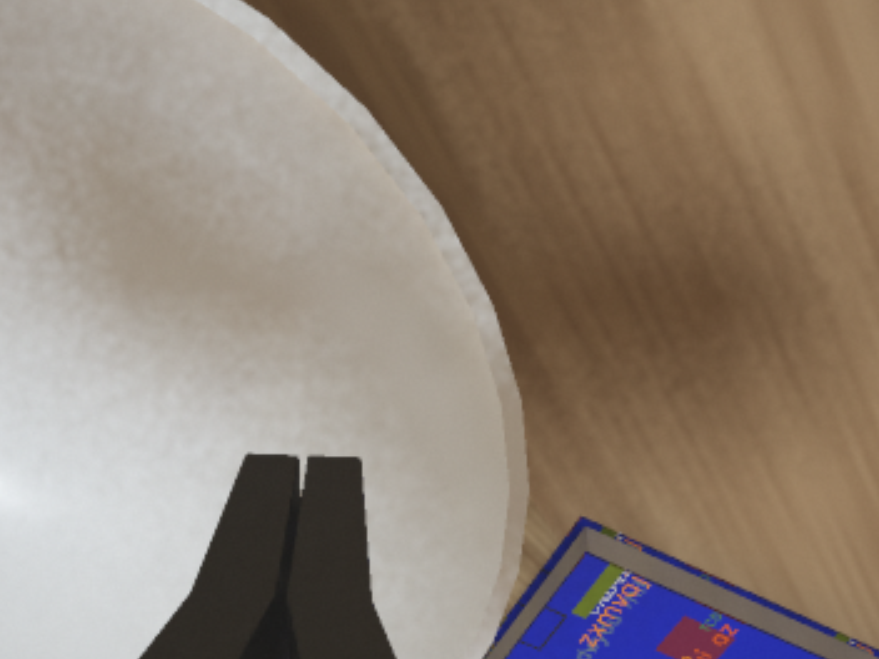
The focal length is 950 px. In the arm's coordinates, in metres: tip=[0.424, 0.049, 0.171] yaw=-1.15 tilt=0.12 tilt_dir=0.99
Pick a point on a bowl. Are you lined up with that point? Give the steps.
Bowl: at (71, 338)
Going straight down, the gripper lands at: (374, 261)
Offset right in the image: about -0.067 m
Offset up in the image: about -0.030 m
Image right, in the arm's axes = (cos(yaw), sin(yaw)) = (cos(-1.15), sin(-1.15)) = (0.408, -0.913)
Image up, in the arm's axes = (-sin(yaw), cos(yaw)) = (0.913, 0.408)
Move = offset right * image right + offset up * image up = -0.067 * (0.408, -0.913) + (-0.030) * (0.913, 0.408) = (-0.055, 0.049) m
New position = tip + move = (0.424, 0.049) + (-0.055, 0.049) = (0.369, 0.098) m
Distance to move = sqrt((-0.055)^2 + 0.049^2) = 0.074 m
Lined up (within 0.02 m)? 0.074 >= 0.02, so no
